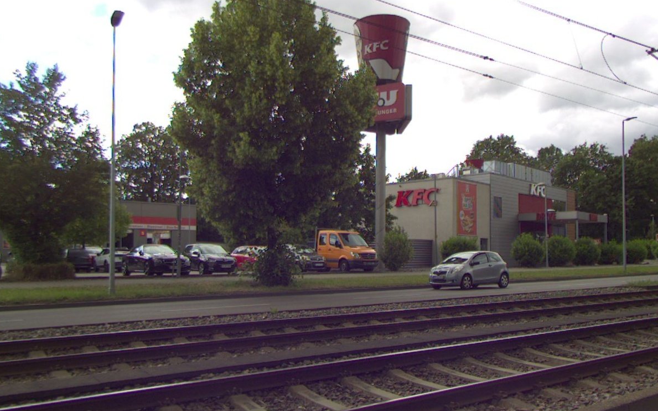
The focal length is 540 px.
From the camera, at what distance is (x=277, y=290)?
18938mm

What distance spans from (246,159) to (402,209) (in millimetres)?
29703

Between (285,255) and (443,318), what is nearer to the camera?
(443,318)

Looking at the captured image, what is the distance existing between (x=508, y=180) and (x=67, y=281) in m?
41.1

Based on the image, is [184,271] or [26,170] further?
[184,271]

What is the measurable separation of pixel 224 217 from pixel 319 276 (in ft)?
18.5

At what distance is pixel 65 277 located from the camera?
64.0 feet

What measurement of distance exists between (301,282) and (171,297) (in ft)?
18.6

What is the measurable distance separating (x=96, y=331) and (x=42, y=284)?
10.6 metres

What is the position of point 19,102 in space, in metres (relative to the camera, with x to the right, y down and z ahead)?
(-11.63, -3.72, 20.49)

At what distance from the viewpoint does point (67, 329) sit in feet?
26.8

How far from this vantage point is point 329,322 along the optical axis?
9.92 metres

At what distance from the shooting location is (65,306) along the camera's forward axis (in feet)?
43.7

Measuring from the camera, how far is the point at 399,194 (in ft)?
150

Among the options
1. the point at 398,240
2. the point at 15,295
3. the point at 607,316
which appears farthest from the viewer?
the point at 398,240

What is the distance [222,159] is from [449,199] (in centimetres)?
2739

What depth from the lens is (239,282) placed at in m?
19.6

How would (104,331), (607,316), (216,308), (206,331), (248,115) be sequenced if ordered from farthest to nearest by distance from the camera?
(248,115) > (216,308) > (607,316) > (206,331) > (104,331)

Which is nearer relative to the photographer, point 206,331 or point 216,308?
point 206,331

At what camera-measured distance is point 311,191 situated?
2092 cm

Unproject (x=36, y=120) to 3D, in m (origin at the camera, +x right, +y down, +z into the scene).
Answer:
(-11.72, -3.26, 21.83)

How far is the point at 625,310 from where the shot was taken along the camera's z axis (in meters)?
11.2

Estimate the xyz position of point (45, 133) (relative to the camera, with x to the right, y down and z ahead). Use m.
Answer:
(-10.68, -2.61, 20.46)
